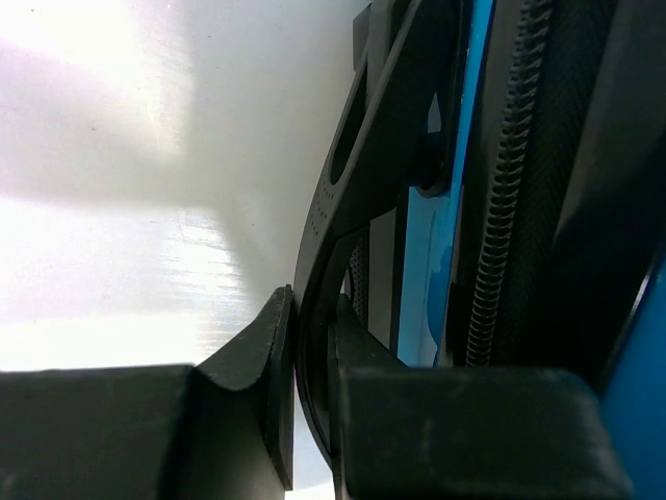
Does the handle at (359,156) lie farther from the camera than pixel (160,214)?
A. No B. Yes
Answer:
A.
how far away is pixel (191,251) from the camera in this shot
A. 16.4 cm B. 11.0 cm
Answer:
A.
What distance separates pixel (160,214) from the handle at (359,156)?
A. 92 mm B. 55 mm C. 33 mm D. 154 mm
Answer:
A.
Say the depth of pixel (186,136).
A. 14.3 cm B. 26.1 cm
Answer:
A.
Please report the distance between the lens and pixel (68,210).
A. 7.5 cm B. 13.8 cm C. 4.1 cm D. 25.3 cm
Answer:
B.
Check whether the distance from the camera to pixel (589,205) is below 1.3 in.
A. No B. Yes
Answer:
A.
